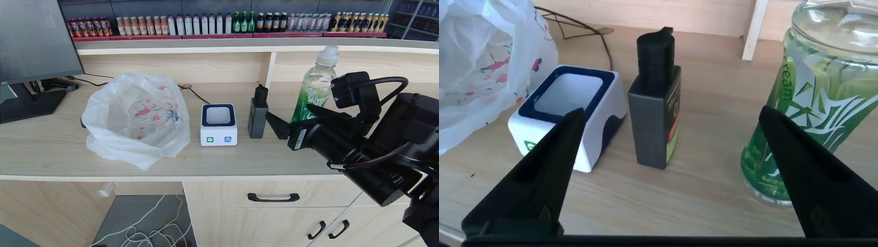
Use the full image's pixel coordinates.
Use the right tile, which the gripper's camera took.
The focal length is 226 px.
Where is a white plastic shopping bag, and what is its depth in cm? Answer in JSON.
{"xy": [480, 62], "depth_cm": 45.8}
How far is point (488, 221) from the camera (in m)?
0.060
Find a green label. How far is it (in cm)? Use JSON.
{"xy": [813, 117], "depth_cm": 14.3}
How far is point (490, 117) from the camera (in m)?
0.258
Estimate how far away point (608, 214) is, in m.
0.228
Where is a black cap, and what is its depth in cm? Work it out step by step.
Pixel: (656, 58)
Endpoints: (655, 32), (660, 90)
Span in the image = sqrt((660 - 655)^2 + (90 - 32)^2) = 58 px
True span: about 4.6 cm
Distance = focal length * true span / span in the image = 226 * 4.6 / 58 = 17.9 cm
